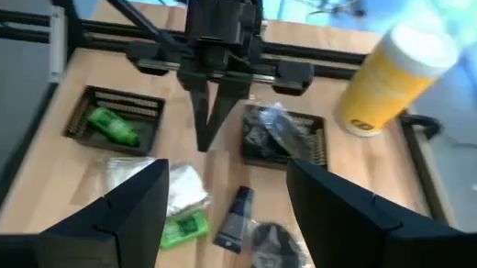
How big a vertical shift, in the gripper frame, aims the gripper at the dark blue tube at column 233, row 219? Reply in plain English.
Viewed through the wrist-mounted camera, the dark blue tube at column 233, row 219 is displaced vertically from the gripper's boresight by 0.265 m down.
0.6 m forward along the gripper axis — would that still leave it short of the dark blue tube at column 233, row 219? Answer yes or no.
No.
